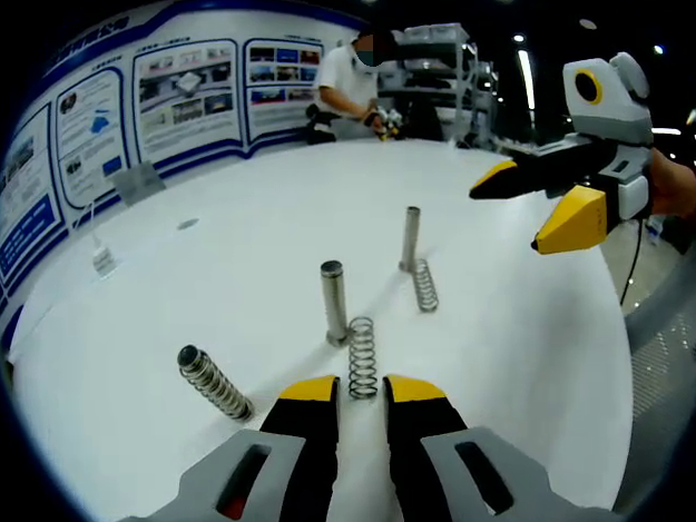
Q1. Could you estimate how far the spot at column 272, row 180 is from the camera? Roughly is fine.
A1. 51 cm

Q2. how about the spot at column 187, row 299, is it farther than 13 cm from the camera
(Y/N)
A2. Y

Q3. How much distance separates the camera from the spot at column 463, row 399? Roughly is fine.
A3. 11 cm

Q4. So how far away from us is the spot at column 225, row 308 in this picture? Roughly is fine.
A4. 18 cm

